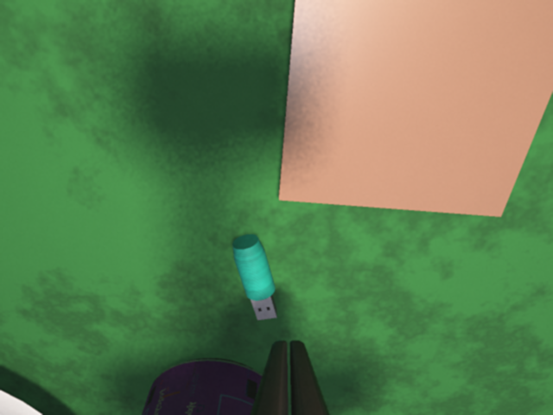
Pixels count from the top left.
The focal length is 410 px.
The tile at column 414, row 101 appears at a camera distance of 124mm.
The camera is separated from the plug at column 255, row 275 by 153mm.
The estimated distance from the plug at column 255, row 275 to the tile at column 414, row 101 is 81mm.
From point column 269, row 347 to point column 58, row 180 it is 114mm.
In the real scene, point column 67, row 192 and point column 76, row 125 are separated by 27mm, point to point.
Out of point column 269, row 347 and point column 162, row 78, closest to the camera is point column 162, row 78.
The distance between the lens and point column 67, row 192 is 150mm.
Of the two, point column 58, row 180 and point column 377, row 352, the farther is point column 377, row 352.
